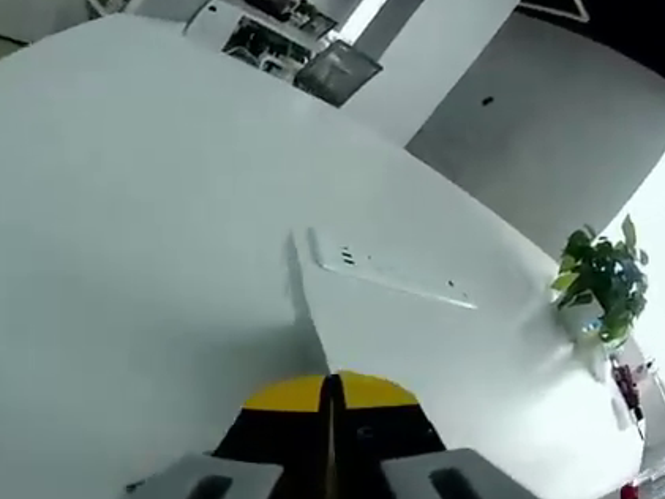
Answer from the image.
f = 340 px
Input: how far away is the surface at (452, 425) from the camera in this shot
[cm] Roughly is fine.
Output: around 27 centimetres
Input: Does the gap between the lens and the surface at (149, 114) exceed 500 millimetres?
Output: no
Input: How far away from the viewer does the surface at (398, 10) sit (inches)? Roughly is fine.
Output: around 86 inches
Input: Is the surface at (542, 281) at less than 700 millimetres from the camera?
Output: no
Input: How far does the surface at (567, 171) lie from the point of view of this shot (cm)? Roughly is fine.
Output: around 212 centimetres
